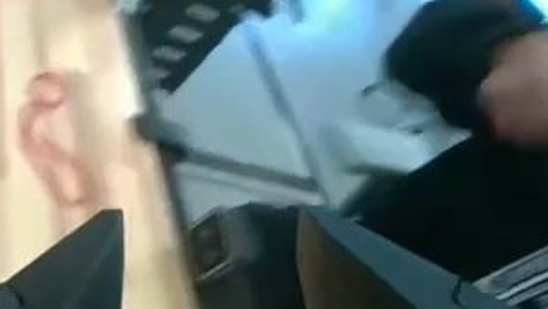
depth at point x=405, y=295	76 mm
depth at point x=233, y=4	823 mm
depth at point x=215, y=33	842 mm
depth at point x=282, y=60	2960 mm
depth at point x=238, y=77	2557 mm
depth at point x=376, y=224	911 mm
